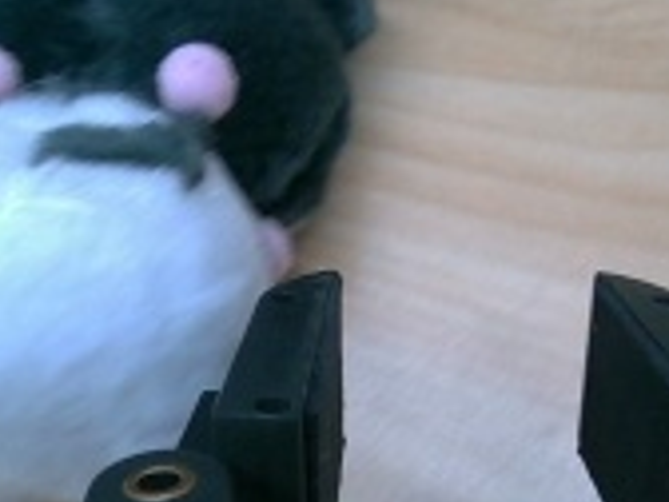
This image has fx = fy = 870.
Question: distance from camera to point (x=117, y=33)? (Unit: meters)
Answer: 0.123 m

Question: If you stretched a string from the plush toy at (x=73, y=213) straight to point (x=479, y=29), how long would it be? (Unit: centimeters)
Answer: 11.8 cm

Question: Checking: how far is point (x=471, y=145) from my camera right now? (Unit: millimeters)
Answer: 169 mm

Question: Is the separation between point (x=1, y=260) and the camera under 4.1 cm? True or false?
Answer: false

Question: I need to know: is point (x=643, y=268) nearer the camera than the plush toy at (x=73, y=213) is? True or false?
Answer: false

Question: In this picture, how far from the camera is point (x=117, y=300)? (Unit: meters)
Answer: 0.094 m

